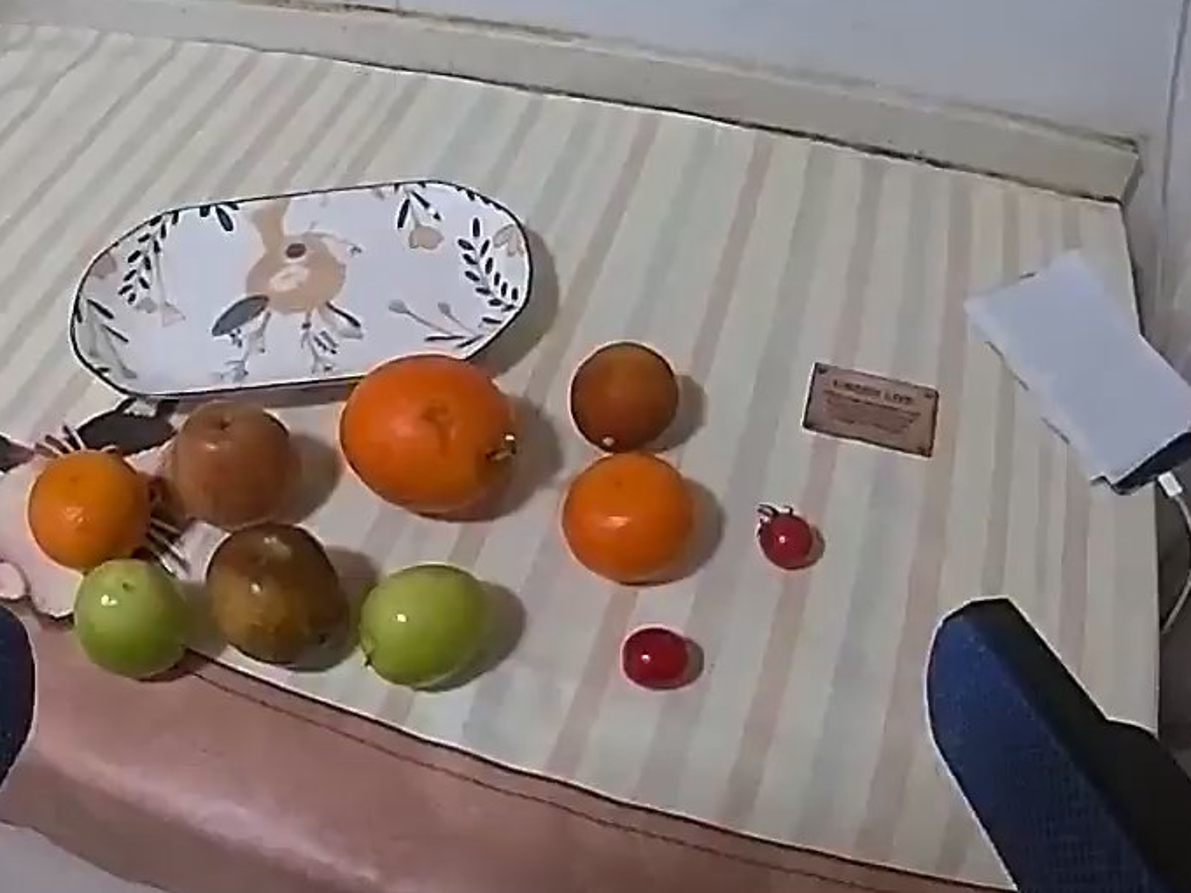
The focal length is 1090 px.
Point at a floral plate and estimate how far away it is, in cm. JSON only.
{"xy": [307, 289], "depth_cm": 66.0}
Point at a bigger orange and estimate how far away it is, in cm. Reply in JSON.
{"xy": [422, 424], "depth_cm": 51.0}
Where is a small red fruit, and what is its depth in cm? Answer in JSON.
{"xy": [783, 534], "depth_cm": 51.1}
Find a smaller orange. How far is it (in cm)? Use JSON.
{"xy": [93, 503], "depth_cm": 51.1}
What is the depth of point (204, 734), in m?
0.469
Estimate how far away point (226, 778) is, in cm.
45.3
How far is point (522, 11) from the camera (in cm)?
77.5
